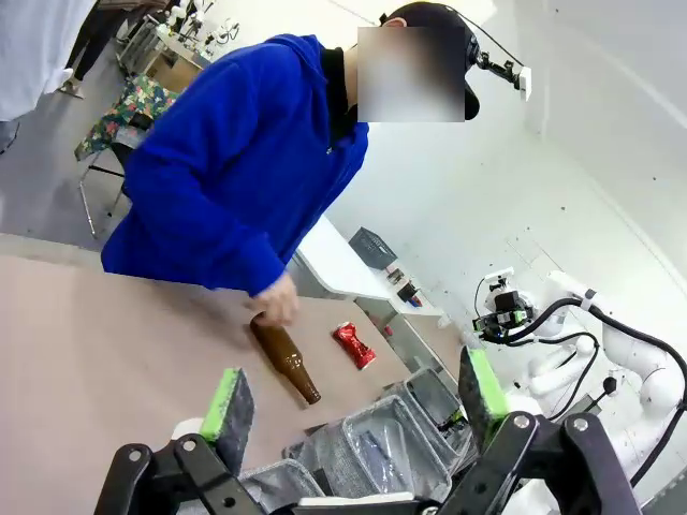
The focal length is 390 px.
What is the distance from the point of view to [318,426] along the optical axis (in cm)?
63.7

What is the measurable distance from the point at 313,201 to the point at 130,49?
510.0 cm

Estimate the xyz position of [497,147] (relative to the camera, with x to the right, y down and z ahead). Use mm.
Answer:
(1437, -1082, 3345)

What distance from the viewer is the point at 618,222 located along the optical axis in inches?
112.22

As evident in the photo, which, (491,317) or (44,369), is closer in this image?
(44,369)

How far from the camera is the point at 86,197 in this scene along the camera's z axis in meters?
1.97

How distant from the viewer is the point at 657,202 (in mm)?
2173

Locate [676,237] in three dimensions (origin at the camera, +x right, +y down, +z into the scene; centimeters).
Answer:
(258.8, -19.9, 223.0)

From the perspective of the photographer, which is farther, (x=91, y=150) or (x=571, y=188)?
(x=571, y=188)

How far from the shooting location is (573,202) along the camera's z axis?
10.062 ft

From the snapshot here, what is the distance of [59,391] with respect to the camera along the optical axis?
1.087ft

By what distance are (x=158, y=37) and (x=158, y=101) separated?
298.2cm

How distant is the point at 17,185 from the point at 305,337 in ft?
6.14

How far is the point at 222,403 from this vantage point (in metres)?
0.11

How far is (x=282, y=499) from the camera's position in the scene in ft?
1.42

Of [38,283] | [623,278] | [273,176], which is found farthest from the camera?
[623,278]

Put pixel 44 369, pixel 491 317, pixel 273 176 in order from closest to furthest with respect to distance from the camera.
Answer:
pixel 44 369
pixel 273 176
pixel 491 317

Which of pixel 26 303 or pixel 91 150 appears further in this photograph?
pixel 91 150

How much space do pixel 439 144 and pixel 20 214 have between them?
297.2 cm

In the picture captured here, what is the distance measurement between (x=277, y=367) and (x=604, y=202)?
133.79 inches

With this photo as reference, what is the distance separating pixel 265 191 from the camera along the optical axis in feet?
2.27

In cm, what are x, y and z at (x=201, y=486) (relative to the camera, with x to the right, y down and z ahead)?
(-3.5, 5.5, 8.0)

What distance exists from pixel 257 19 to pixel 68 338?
4.88 m
